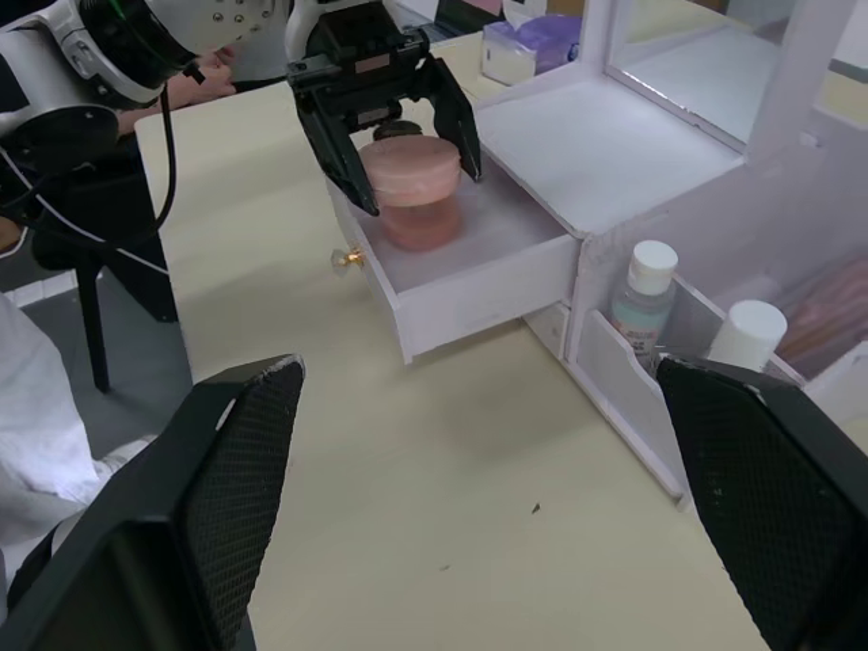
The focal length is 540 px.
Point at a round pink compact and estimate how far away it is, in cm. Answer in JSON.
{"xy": [414, 170], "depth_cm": 28.6}
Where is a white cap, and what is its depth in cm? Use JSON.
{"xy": [749, 338], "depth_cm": 23.4}
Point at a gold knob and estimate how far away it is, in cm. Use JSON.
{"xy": [342, 261], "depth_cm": 31.8}
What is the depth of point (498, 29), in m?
0.65
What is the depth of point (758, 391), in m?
0.07
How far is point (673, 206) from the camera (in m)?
0.29
